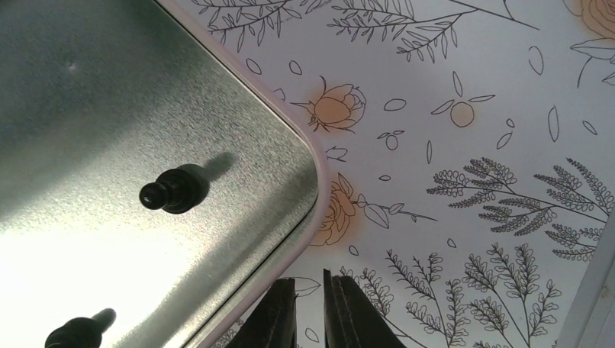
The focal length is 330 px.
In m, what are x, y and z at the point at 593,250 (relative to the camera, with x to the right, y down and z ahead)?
(0.110, 0.030, 0.124)

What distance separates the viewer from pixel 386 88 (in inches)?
4.82

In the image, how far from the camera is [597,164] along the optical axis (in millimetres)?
123

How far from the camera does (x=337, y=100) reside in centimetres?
12.3

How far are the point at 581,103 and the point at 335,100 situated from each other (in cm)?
9.3

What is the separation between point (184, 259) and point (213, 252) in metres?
0.01

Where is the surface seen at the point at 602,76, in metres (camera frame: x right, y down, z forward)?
(0.111, -0.036, 0.122)

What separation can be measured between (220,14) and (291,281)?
0.324 feet

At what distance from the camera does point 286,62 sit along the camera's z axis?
0.12 metres

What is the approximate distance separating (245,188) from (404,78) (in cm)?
7.3

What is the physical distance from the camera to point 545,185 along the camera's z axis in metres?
0.12

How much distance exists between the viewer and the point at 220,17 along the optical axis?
0.401 feet

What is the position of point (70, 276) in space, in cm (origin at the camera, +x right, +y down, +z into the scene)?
(-9.5, 4.1, 13.0)

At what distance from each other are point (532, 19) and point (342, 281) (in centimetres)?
11.9

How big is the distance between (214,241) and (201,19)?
84 millimetres

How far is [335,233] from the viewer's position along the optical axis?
12.4cm

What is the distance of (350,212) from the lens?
124 mm

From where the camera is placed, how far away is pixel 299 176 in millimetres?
125
